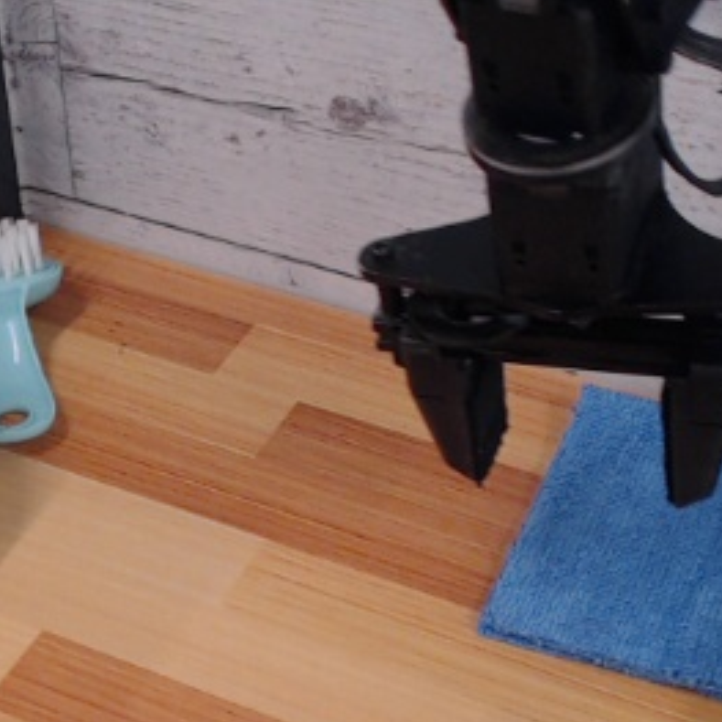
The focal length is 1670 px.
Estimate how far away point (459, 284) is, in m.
0.394
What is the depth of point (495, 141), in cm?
35.2
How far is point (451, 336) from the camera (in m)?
0.409
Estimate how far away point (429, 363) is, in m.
0.412
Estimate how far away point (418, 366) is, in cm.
41.4
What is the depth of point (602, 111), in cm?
34.1
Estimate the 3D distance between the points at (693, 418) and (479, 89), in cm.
9.7
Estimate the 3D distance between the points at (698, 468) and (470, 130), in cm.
10.6
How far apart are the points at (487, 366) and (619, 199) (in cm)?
7.8
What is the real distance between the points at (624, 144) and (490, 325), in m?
0.073
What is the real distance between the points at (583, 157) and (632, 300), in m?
0.046
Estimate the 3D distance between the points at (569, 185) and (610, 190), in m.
0.009
